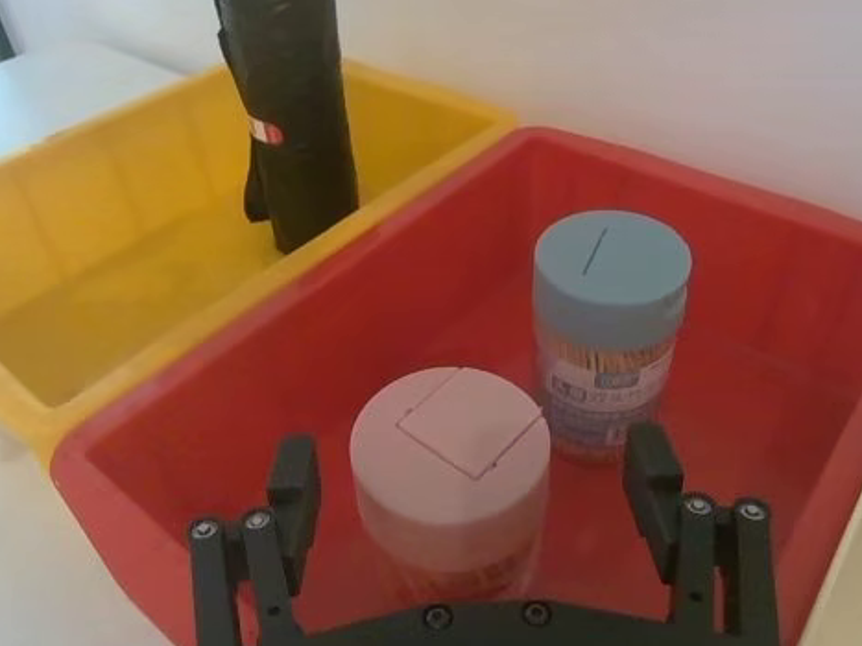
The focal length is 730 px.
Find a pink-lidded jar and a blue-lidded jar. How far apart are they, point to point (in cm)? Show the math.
Pink-lidded jar: at (451, 434), depth ≈ 17.6 cm
Blue-lidded jar: at (610, 268), depth ≈ 22.4 cm
Gap in the image plane ≈ 6.6 cm
Depth gap = 22.4 − 17.6 = 4.8 cm
Total distance = √(gap in the image plane² + depth gap²) = √(6.6² + 4.8²) = 8.2 cm
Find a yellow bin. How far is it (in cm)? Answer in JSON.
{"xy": [71, 240], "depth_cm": 36.5}
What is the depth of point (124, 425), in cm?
20.7
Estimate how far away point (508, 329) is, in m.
0.33
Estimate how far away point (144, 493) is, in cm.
22.2
